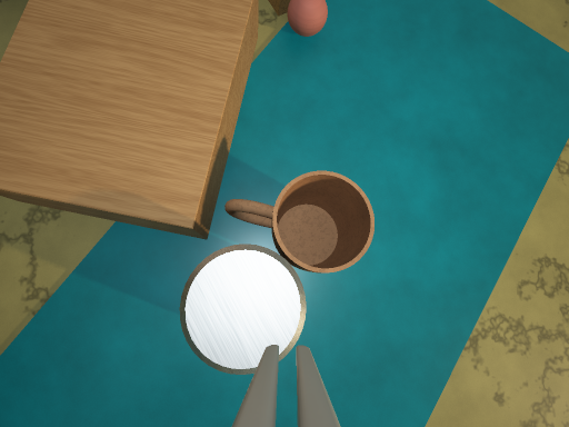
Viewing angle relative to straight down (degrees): 13
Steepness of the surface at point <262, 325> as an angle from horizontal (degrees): 0
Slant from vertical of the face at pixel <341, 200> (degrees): 3
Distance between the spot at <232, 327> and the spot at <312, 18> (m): 0.303
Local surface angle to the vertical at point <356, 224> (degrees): 3
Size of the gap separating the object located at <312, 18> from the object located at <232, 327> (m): 0.239
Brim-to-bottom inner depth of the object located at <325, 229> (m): 0.076
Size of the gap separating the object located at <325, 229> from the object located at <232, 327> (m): 0.005
